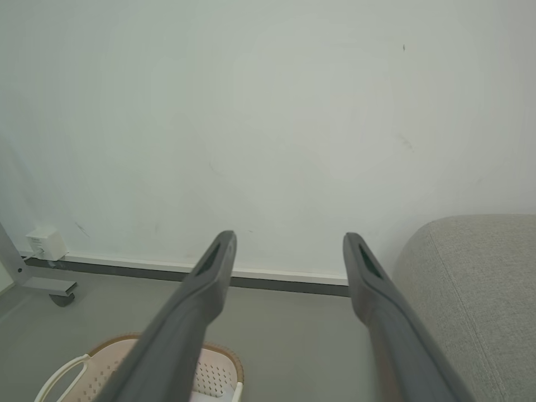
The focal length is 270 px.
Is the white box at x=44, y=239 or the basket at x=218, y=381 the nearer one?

The basket, by the look of it.

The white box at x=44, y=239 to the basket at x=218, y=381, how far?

74.6 cm or so.

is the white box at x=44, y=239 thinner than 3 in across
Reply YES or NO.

NO

